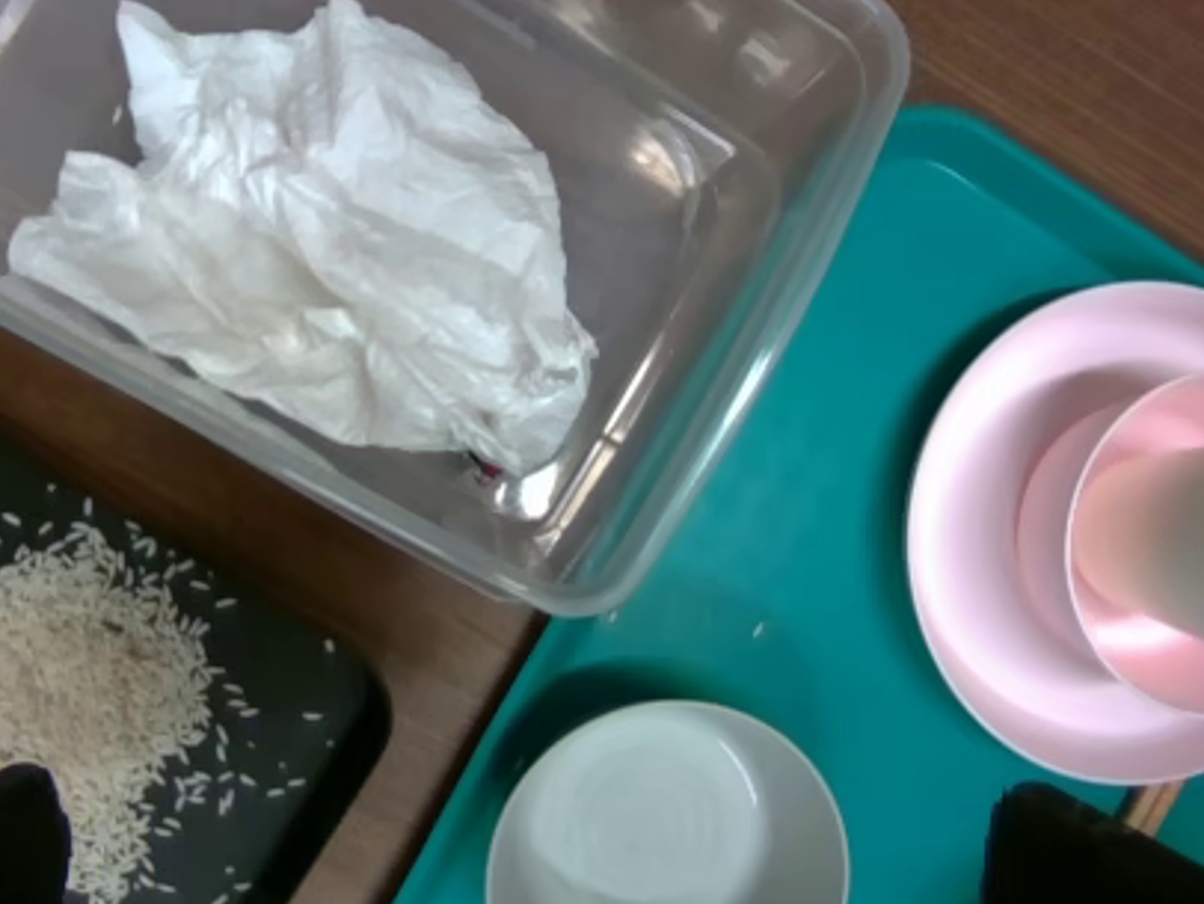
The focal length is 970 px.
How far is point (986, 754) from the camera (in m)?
0.374
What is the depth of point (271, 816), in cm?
34.4
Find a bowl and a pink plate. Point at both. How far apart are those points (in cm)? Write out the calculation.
Bowl: pixel (668, 858), depth ≈ 36.0 cm
Pink plate: pixel (1116, 339), depth ≈ 36.8 cm
Gap in the image plane ≈ 26.2 cm
Depth gap = 36.8 - 36.0 = 0.8 cm
Total distance = √(gap in the image plane² + depth gap²) = √(26.2² + 0.8²) = 26.2 cm
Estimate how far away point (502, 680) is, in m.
0.356
